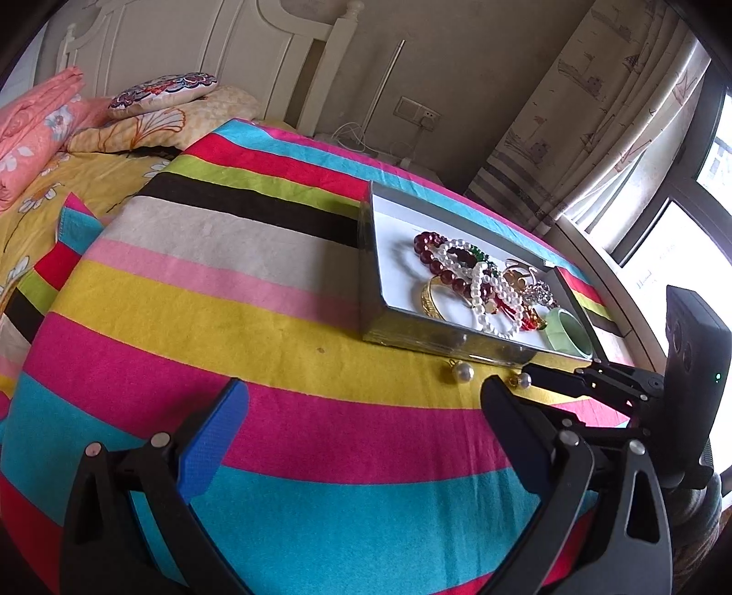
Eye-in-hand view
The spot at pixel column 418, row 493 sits 11.5 centimeters from the camera.
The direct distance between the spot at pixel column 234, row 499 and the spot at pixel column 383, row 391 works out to 9.6 centimeters.
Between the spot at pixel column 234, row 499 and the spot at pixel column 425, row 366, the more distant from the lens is the spot at pixel column 425, row 366.
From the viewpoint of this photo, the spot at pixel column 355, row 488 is 10.9 centimeters away.
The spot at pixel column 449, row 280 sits 21.4 centimeters from the camera.
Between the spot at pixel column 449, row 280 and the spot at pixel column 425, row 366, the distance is 7.6 centimeters.
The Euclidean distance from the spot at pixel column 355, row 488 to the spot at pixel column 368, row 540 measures 2.7 centimeters.
